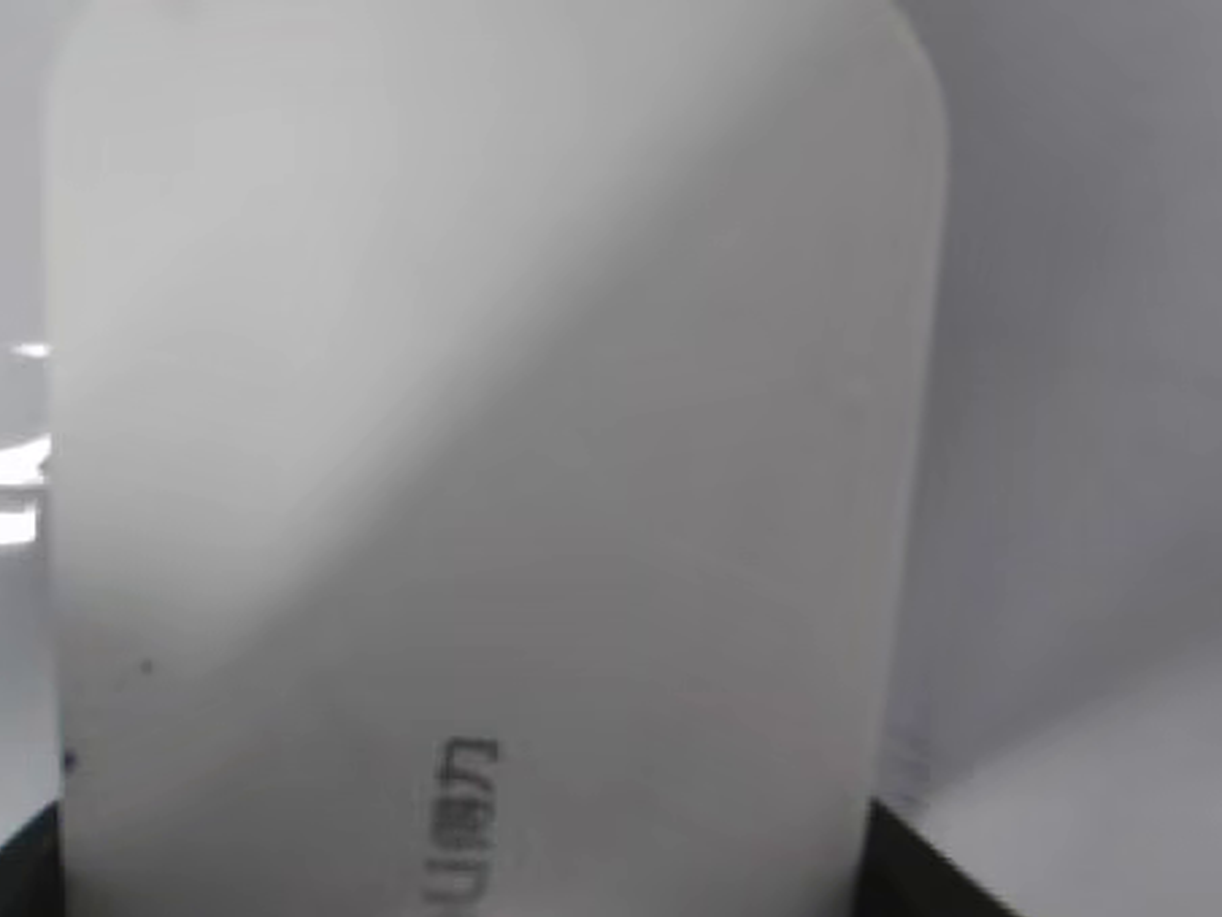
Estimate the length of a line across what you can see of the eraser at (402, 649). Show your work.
True size ≈ 6.4 cm
Endpoints: (60, 649), (890, 649)
Size in pixels = 890 − 60 = 830 px
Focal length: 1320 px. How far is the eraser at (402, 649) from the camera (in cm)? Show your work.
Depth = focal length × true size ÷ size in pixels = 1320 × 6.4 ÷ 830 = 10.2 cm
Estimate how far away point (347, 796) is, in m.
0.104
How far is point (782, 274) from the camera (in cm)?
9.7
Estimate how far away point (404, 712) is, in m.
0.103
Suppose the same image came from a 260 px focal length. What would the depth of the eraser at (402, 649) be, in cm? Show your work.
Depth = focal length × true size ÷ size in pixels = 260 × 6.4 ÷ 830 = 2.0 cm
